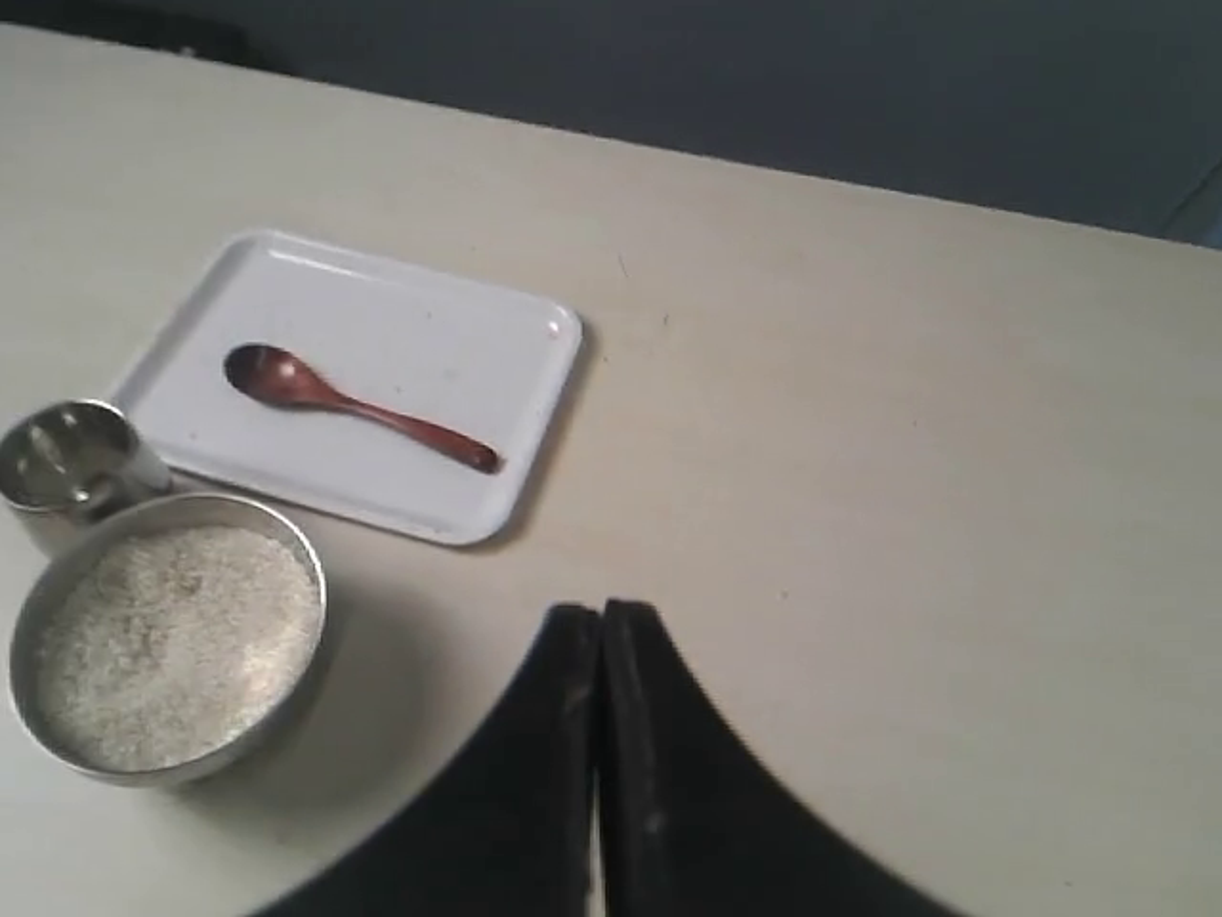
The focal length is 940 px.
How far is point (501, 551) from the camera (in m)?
0.538
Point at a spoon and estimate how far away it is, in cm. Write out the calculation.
Pixel: (270, 373)
Edges: (225, 360), (493, 450)
Apparent span = √((493 − 225)² + (450 − 360)²) = 283 px
True span ≈ 18.2 cm
Depth = focal length × true span ÷ apparent span = 940 × 18.2 ÷ 283 = 60.5 cm
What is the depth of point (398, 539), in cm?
53.9
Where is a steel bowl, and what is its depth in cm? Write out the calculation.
Pixel: (184, 511)
Edges: (168, 497), (168, 786)
Apparent span = 786 − 497 = 289 px
True span ≈ 13.5 cm
Depth = focal length × true span ÷ apparent span = 940 × 13.5 ÷ 289 = 43.9 cm
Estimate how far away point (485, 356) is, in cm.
62.1
